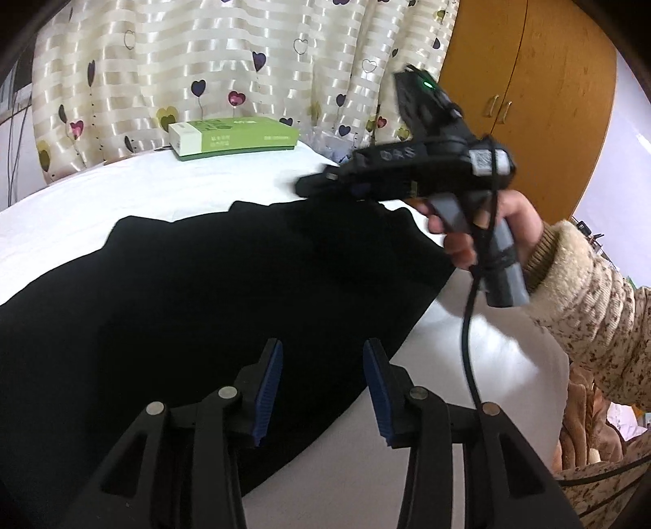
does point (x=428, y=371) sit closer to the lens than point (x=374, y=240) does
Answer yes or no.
Yes
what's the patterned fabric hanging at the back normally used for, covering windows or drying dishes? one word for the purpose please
privacy
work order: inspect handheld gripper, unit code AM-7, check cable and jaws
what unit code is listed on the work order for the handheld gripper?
the unit code listed is AM-7.
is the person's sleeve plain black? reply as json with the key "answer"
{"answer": "no"}
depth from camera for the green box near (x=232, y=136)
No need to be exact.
0.36 meters
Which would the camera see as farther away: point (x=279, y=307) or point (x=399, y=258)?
Point (x=399, y=258)
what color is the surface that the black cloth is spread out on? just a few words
a white surface
